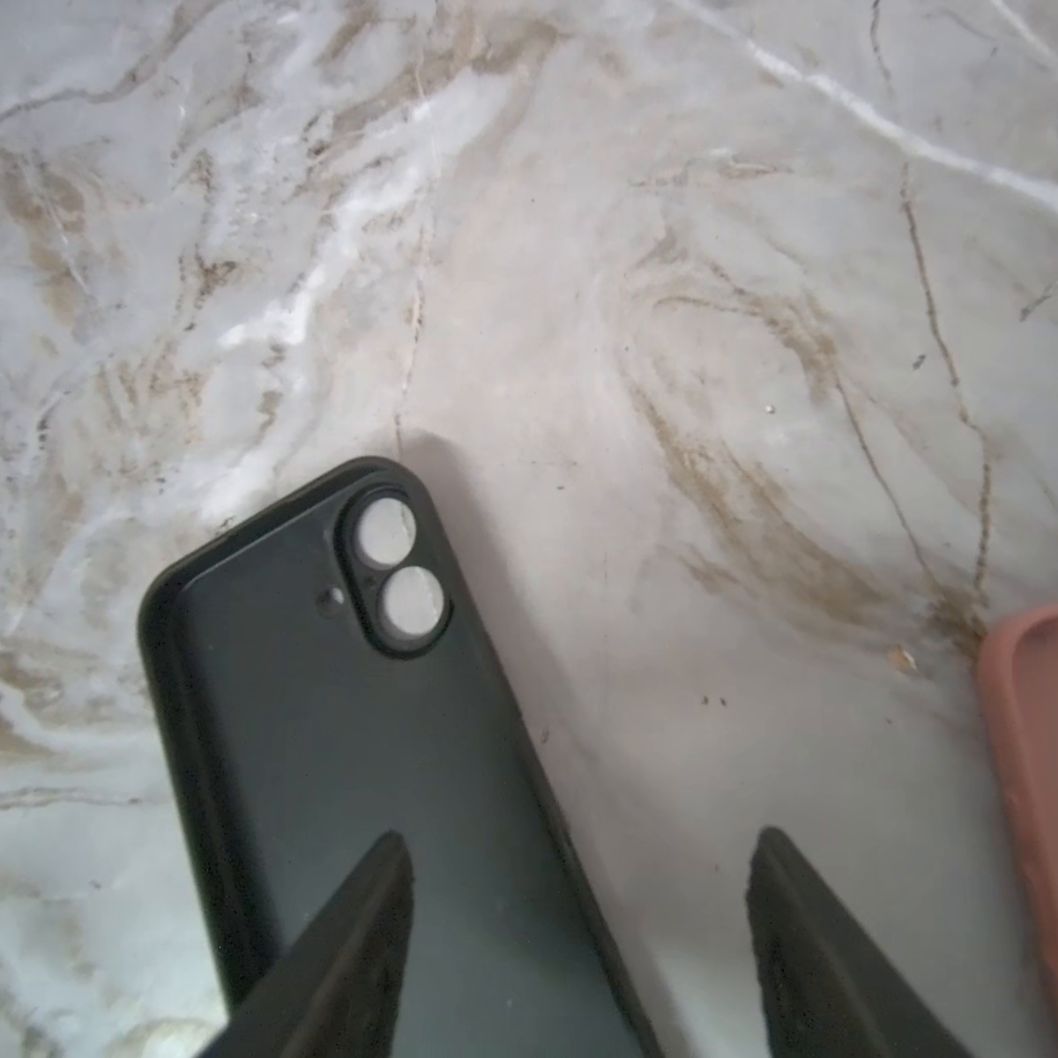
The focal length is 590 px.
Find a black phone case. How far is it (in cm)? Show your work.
Position in the image: (333, 736)
Opposite edges: (198, 883), (531, 746)
Span in pixels = √((531 - 198)² + (883 - 746)²) = 360 px
Physical span ≈ 7.6 cm
Distance = focal length × physical span / span in pixels = 590 × 7.6 / 360 = 12.5 cm
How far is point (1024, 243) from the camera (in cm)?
14.1
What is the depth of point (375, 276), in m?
0.162
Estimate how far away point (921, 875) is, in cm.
11.4
